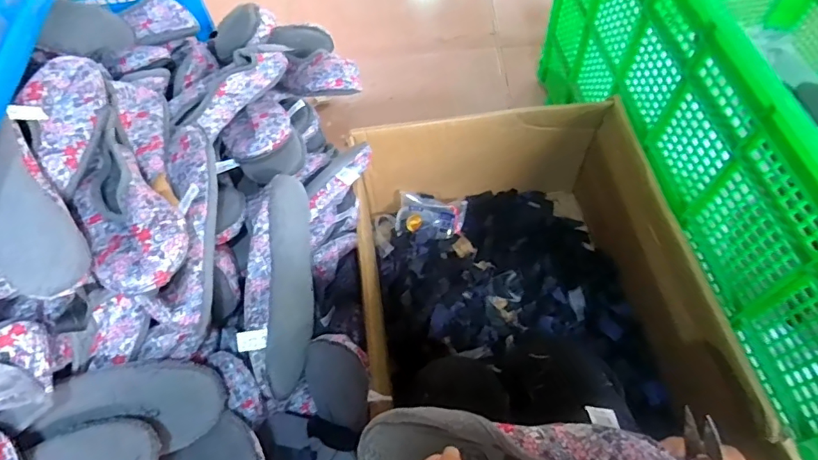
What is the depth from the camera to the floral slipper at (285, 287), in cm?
61.3
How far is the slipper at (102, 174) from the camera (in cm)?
50.4
